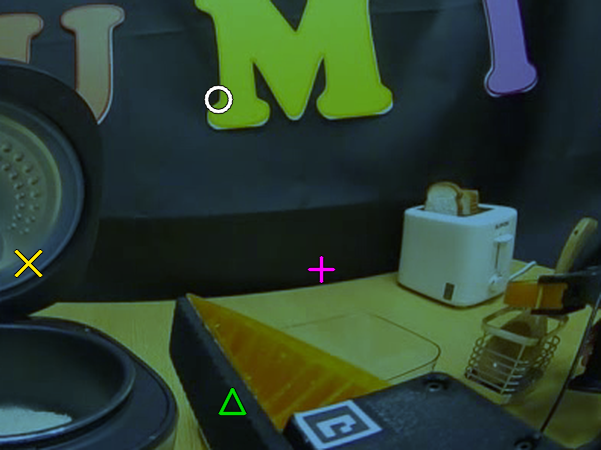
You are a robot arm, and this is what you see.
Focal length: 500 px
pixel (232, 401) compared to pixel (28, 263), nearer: pixel (232, 401)
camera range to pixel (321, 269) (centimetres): 87
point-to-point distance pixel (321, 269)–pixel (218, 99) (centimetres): 38
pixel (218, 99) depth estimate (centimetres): 78
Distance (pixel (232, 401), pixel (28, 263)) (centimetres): 30
